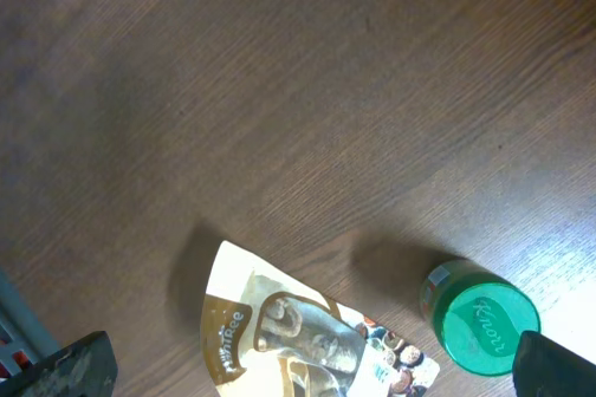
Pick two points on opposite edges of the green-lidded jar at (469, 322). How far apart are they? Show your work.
True size ≈ 6.2 cm
Edges: (448, 353), (501, 277)
Size in pixels = √((501 - 448)² + (353 - 277)²) = 93 px
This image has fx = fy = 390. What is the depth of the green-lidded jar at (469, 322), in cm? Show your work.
Depth = focal length · true size / size in pixels = 390 · 6.2 / 93 = 26.0 cm
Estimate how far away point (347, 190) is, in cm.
33.9
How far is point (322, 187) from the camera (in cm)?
34.0
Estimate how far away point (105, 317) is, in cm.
36.5
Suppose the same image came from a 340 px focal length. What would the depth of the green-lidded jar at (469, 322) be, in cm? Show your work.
Depth = focal length · true size / size in pixels = 340 · 6.2 / 93 = 22.7 cm
